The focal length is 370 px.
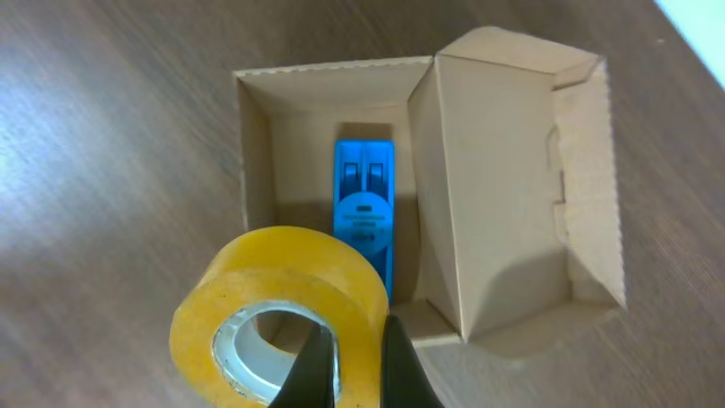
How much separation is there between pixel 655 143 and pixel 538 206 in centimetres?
16.2

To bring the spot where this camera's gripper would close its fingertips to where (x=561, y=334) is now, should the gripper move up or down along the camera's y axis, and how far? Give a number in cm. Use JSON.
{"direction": "down", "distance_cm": 5.7}

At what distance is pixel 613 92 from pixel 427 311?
27.3 cm

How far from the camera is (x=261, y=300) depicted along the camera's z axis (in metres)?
0.08

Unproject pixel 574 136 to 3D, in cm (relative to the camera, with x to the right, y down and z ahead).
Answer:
(17.6, -5.4, 29.8)

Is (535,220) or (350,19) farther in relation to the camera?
(350,19)

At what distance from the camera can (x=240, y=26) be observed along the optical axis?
0.34 metres

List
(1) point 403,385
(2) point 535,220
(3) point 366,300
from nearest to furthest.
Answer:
(1) point 403,385 < (3) point 366,300 < (2) point 535,220

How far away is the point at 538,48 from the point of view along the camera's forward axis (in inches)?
10.46

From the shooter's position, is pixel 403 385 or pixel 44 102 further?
pixel 44 102

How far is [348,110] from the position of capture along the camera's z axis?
13.31 inches

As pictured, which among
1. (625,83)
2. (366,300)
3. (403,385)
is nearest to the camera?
(403,385)

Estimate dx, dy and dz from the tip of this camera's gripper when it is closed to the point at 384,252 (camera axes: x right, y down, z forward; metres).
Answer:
(0.022, 0.007, 0.221)

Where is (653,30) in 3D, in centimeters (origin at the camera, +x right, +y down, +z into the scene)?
(28.2, -16.6, 35.0)

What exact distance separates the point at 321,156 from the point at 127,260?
0.20 meters

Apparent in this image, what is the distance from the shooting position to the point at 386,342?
7.8 centimetres

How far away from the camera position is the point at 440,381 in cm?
33.9

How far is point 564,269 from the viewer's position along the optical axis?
1.019 ft

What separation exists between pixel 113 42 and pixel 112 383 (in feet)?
1.04

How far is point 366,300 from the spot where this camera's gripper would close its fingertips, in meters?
0.01

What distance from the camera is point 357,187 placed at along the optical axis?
323 millimetres

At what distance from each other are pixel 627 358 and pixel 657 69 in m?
0.28

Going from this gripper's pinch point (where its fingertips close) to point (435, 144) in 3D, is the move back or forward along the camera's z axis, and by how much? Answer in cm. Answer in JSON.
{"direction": "forward", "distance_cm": 17.5}

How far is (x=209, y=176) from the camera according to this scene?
0.34 m

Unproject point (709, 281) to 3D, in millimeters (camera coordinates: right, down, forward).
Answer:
(333, 75, 346)

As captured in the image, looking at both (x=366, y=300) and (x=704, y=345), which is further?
(x=704, y=345)

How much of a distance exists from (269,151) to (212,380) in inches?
10.02
